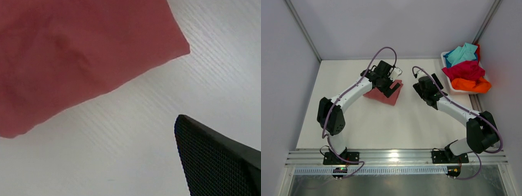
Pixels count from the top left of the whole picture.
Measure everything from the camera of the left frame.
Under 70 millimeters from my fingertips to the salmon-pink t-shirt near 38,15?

No.

